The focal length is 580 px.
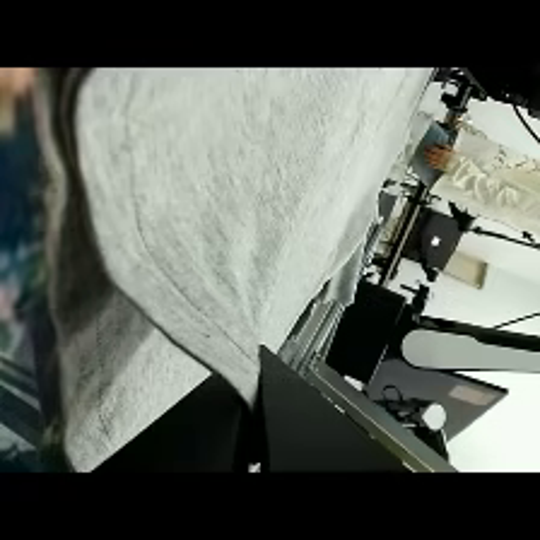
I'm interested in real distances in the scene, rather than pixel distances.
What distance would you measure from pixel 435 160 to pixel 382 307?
60.94 inches

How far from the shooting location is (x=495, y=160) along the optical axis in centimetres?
219.4

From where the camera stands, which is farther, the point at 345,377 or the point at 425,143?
the point at 425,143

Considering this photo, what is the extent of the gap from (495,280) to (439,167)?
3203 millimetres

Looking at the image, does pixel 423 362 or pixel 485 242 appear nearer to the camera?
pixel 423 362

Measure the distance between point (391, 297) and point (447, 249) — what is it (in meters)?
2.62

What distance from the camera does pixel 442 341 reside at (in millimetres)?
778

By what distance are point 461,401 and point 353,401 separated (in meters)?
1.21

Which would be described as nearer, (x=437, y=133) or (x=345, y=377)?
(x=345, y=377)

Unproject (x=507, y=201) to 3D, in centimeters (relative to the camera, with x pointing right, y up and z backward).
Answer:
(97.5, 29.7, -220.4)

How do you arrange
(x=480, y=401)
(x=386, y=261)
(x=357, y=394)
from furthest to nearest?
(x=386, y=261)
(x=480, y=401)
(x=357, y=394)

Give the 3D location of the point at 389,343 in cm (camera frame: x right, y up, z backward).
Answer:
(18.5, -8.7, -77.8)

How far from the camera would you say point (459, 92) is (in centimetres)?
245.4

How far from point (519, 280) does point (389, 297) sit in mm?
4806

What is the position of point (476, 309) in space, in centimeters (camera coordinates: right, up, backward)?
(180.8, -24.9, -465.8)

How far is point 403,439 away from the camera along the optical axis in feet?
1.97

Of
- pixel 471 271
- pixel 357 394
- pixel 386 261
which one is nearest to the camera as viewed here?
pixel 357 394

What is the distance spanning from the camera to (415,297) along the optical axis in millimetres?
3324

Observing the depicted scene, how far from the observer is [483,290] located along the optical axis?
4852mm

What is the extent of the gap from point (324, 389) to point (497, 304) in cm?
457.1

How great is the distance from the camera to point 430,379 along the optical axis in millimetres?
1677

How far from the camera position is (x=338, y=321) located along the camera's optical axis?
75.6cm

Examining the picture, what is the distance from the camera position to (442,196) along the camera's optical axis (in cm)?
224.0
